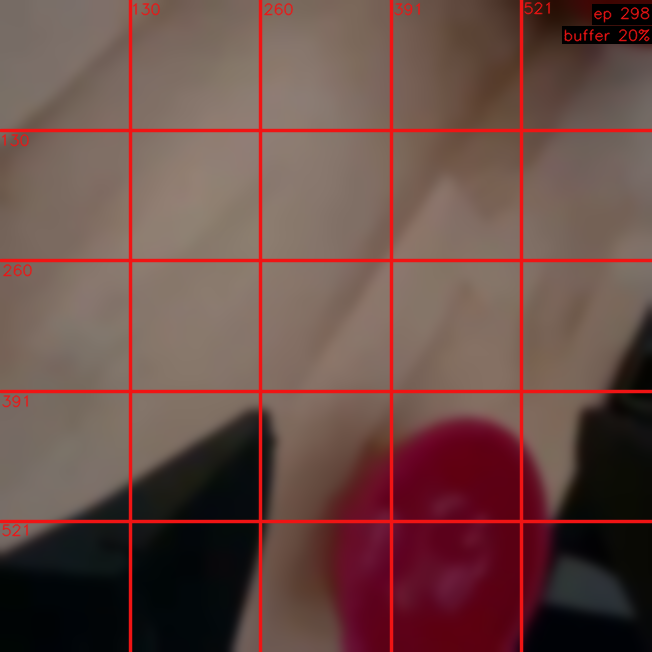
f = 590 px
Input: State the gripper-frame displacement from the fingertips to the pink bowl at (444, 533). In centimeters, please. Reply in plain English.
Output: 1.9 cm right, 13.4 cm down and 13.8 cm forward to reach the pink bowl at (444, 533).
